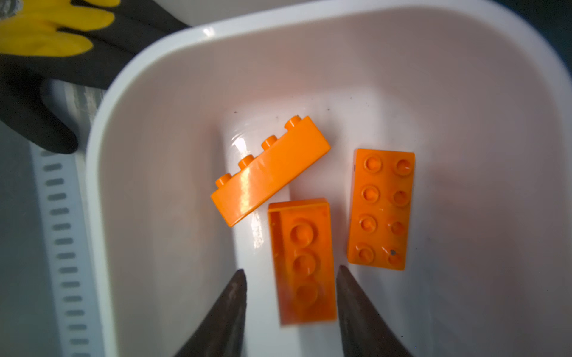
**For this image, determine the depth of the flat orange brick near (380,210). (in cm)**
roughly 11.4 cm

**What is the distance between the camera and the tipped orange brick near (269,172) (cm)?**
roughly 9.9 cm

**Which object has the greater depth, point (481,33) or point (229,138)?**
point (229,138)

**At what distance from the camera does point (366,274) appear (cm)?**
roughly 12.5 cm

**Tell me the distance from the viewpoint to point (263,284). (in cm)**
roughly 13.2 cm

